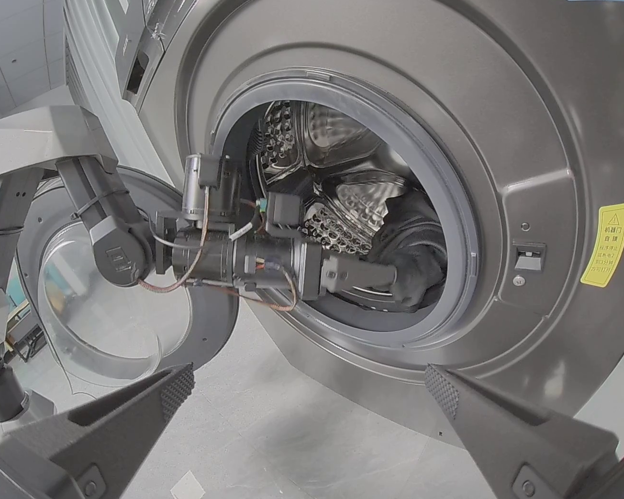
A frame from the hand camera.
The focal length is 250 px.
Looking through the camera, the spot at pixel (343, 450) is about 0.445 m away.
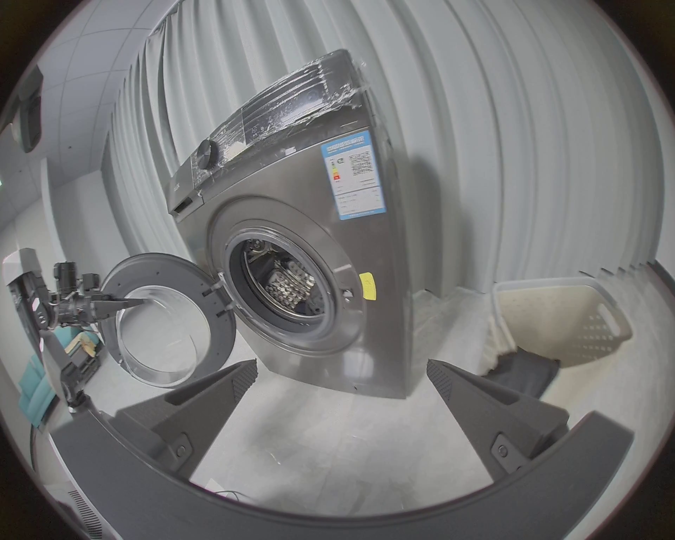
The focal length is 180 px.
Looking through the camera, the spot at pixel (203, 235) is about 0.410 m away.
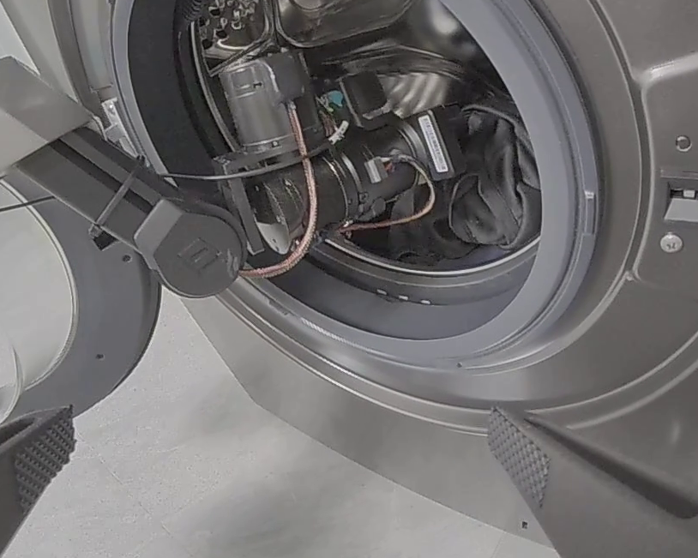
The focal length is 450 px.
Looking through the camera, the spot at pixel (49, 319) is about 0.377 m away.
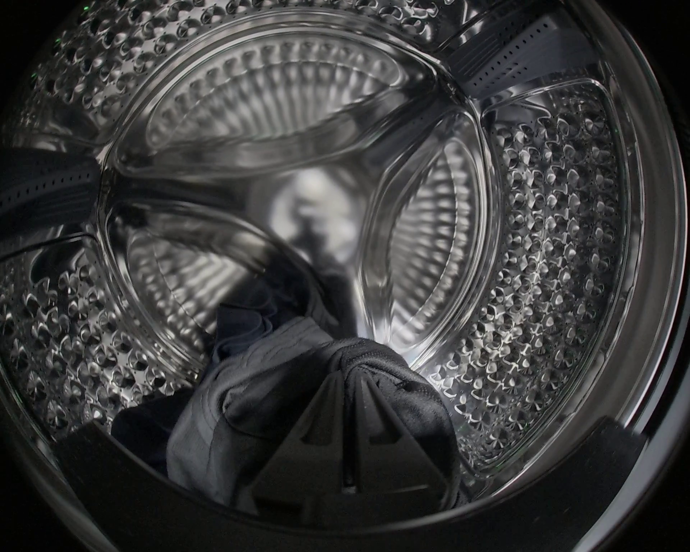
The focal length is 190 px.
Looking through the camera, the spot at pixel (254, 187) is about 0.146 m away.
